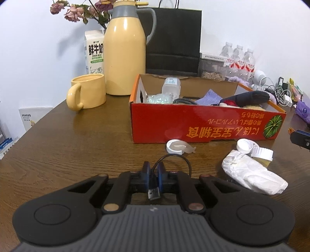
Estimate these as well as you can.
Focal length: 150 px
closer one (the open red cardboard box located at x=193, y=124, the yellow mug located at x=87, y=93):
open red cardboard box
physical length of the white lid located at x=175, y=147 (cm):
4.6
